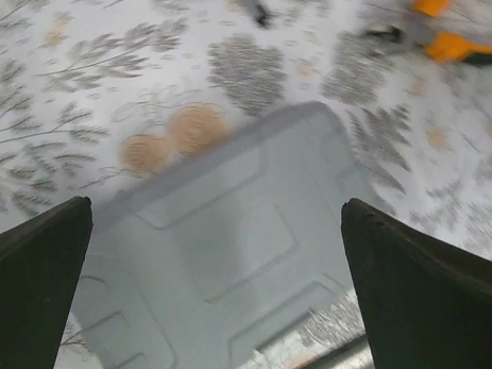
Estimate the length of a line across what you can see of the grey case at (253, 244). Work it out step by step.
Actual size: about 19.0 cm
Endpoints: (85, 336), (368, 183)
Size in pixels = sqrt((368 - 85)^2 + (336 - 183)^2) = 322 px
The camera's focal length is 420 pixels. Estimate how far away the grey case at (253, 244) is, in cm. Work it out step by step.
Depth = focal length * actual size / size in pixels = 420 * 19.0 / 322 = 24.8 cm
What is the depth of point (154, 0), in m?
0.298
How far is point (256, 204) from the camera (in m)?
0.246
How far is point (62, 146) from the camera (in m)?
0.274
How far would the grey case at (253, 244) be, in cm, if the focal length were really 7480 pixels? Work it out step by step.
Depth = focal length * actual size / size in pixels = 7480 * 19.0 / 322 = 441.4 cm
